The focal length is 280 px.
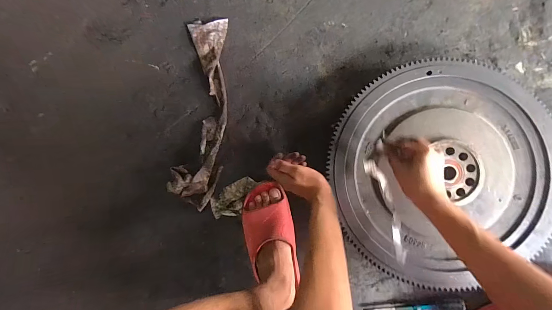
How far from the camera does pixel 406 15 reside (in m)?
0.65

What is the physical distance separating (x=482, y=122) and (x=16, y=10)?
46.42 inches

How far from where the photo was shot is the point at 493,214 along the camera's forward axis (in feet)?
1.84

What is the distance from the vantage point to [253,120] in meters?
0.67

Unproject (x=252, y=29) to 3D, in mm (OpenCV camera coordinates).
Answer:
(-57, -308, 676)

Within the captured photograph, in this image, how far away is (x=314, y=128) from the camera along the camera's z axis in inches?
25.94

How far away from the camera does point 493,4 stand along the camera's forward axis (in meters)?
0.64

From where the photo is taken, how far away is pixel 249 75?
0.67 meters

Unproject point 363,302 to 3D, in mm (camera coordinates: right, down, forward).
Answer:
(201, 340, 633)

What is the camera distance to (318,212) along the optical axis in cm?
47.6

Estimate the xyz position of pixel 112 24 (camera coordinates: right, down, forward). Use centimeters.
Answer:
(-40.9, -32.6, 68.9)

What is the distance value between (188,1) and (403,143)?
60.3 cm

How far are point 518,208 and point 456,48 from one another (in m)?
0.38

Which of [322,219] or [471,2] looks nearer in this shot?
[322,219]

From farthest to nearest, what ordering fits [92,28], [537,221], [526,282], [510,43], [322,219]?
[92,28]
[510,43]
[537,221]
[322,219]
[526,282]

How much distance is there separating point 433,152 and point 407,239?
0.23m

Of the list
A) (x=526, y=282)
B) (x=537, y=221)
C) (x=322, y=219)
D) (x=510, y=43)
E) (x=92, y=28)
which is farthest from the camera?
(x=92, y=28)

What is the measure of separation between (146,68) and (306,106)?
1.329 feet

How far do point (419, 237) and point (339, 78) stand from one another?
396 mm

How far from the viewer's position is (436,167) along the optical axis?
44.9 centimetres

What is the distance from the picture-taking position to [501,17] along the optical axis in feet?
2.08

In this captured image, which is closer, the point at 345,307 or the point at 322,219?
the point at 345,307
